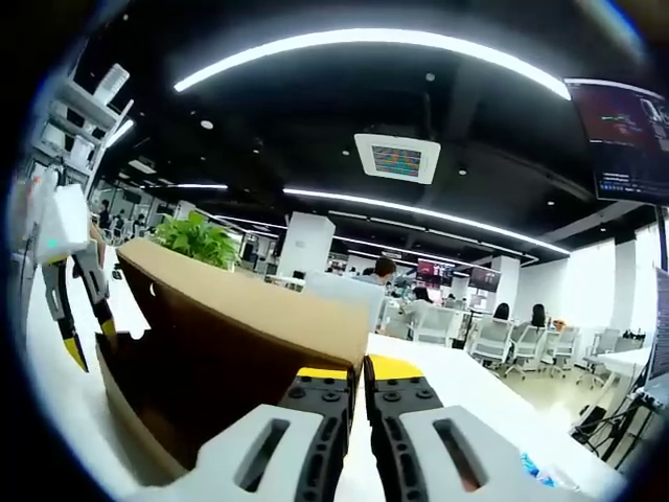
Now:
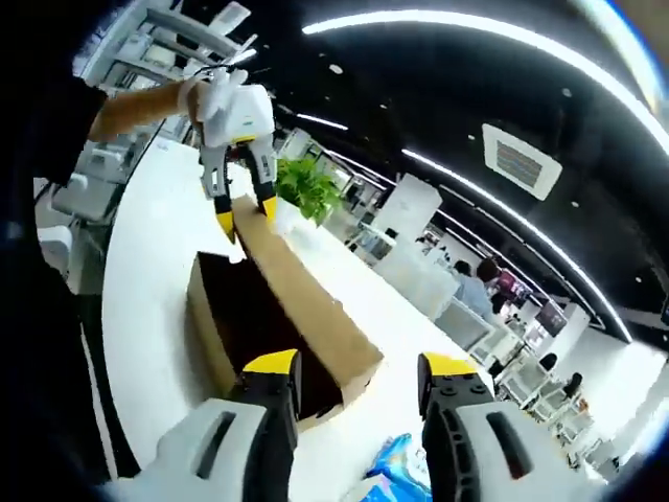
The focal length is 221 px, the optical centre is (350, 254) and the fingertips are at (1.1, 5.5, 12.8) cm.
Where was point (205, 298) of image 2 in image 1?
[119, 391]
